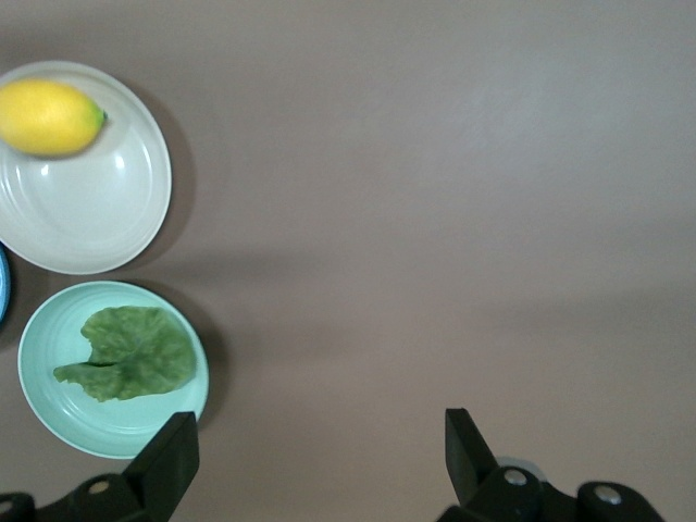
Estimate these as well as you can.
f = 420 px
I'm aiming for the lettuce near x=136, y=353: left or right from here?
left
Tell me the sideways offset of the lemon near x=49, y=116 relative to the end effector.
left: 25.6cm
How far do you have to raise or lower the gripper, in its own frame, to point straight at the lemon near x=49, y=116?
up: 16.5cm
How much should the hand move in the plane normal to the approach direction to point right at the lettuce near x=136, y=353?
left: 21.4cm, then down: 6.9cm
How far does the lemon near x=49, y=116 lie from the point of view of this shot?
37.2cm
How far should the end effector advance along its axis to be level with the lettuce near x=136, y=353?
27.6cm
